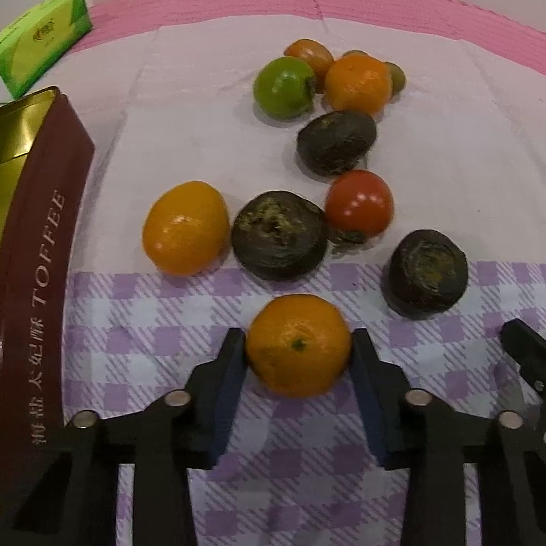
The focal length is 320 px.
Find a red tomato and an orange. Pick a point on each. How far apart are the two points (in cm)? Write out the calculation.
Red tomato: at (359, 202), depth ≈ 12.8 cm
Orange: at (298, 344), depth ≈ 10.2 cm
Offset across the image ≈ 5.6 cm
Depth offset = 12.8 - 10.2 = 2.6 cm
Straight-line distance = √(offset across the image² + depth offset²) = √(5.6² + 2.6²) = 6.2 cm
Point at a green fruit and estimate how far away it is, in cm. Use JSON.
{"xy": [284, 86], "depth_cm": 15.1}
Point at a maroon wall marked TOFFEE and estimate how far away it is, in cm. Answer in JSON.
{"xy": [34, 265], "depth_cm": 10.5}
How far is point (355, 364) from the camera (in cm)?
10.5
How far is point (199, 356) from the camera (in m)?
0.122
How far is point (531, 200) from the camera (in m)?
0.165
